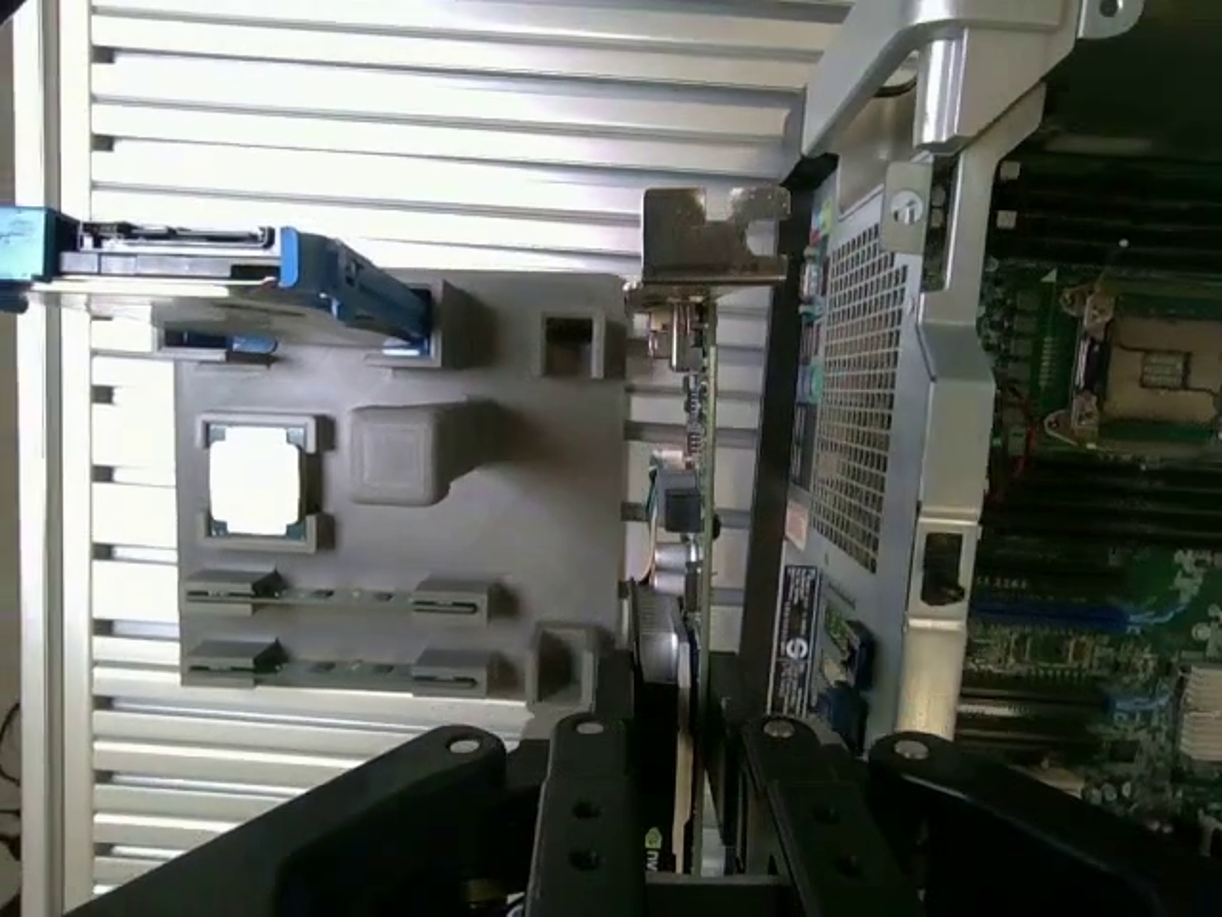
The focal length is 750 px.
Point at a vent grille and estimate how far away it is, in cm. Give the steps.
Pixel: (867, 285)
Edge pixels: (839, 547), (873, 226)
Apparent size = sqrt((873 - 839)**2 + (547 - 226)**2) = 323 px
Real size ~ 11.0 cm
Depth = focal length * real size / apparent size = 750 * 11.0 / 323 = 25.5 cm
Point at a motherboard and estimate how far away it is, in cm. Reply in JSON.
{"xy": [1093, 673], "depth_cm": 35.2}
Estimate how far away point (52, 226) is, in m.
0.201
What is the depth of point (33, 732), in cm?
38.9
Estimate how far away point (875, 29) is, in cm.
21.1
